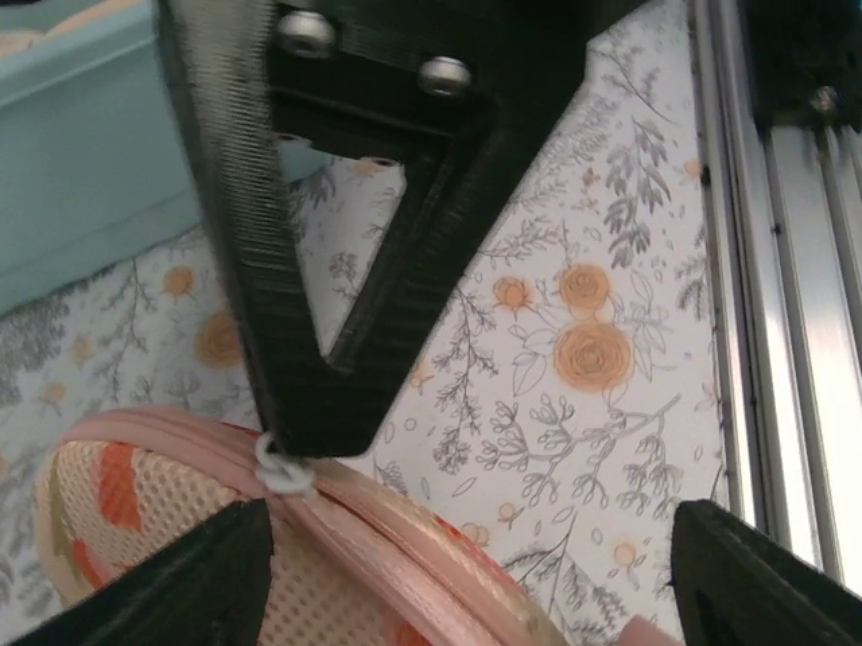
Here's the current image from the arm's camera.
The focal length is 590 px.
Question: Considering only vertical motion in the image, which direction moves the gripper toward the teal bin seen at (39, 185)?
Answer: up

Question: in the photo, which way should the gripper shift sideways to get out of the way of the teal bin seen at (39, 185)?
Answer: right

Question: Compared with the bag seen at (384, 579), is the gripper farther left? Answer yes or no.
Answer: no

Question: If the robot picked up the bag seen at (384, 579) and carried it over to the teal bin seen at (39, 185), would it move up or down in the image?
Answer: up

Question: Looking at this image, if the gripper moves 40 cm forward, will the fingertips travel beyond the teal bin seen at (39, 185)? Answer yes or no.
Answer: yes

